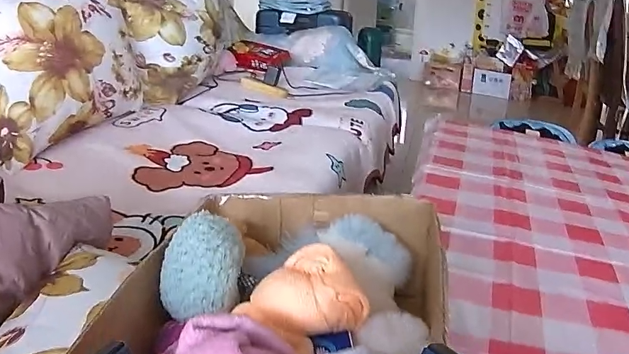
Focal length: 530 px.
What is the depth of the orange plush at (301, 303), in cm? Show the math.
Physical size ≈ 5.2 cm
Endpoints: (274, 270), (326, 332)
Size in the image = √((326 − 274)² + (332 − 270)²) = 81 px
Distance from the camera = focal length × physical size ÷ size in the image = 530 × 5.2 ÷ 81 = 34.0 cm
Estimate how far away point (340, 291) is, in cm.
33.0
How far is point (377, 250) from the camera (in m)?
0.403
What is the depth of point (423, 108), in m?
3.534
